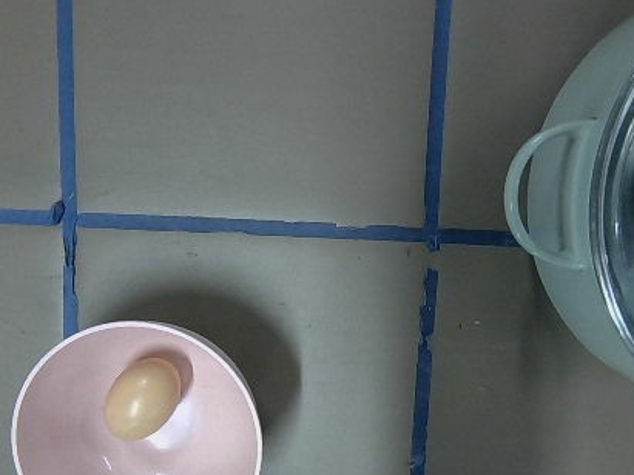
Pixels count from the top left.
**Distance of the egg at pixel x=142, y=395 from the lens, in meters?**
0.446 meters, roughly.

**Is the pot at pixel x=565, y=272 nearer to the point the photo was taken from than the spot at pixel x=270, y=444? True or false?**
True.

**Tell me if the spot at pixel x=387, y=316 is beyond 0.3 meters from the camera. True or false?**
True.

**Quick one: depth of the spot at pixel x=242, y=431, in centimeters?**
I'd say 46.1 centimeters.

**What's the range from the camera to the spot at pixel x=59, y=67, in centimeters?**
47.1 centimeters from the camera.

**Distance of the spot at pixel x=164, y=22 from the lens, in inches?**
I'd estimate 18.3 inches.

